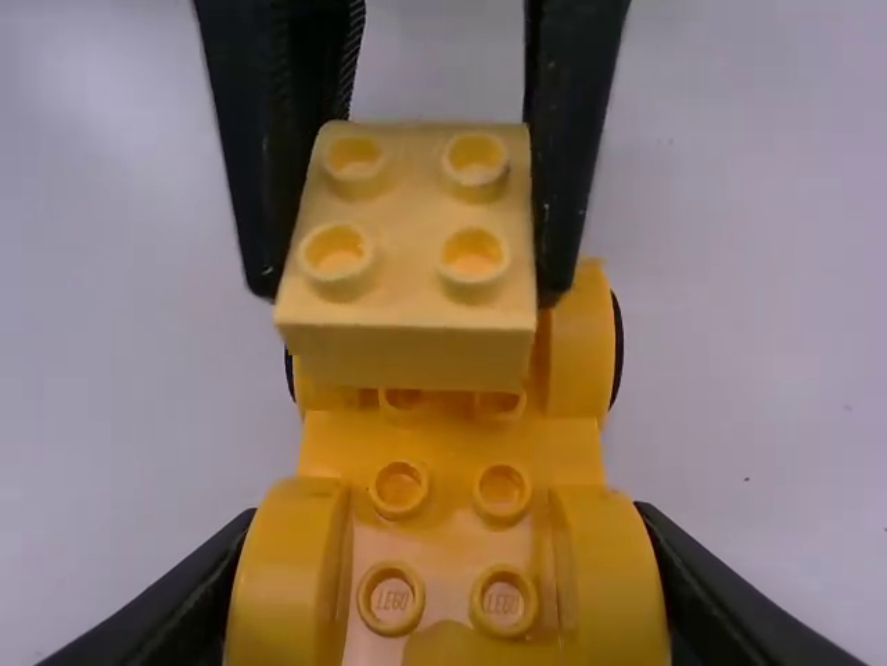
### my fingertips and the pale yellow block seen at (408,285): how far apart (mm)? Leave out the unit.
50

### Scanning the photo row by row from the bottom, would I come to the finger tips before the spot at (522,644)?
no

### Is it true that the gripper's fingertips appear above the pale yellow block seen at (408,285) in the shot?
no

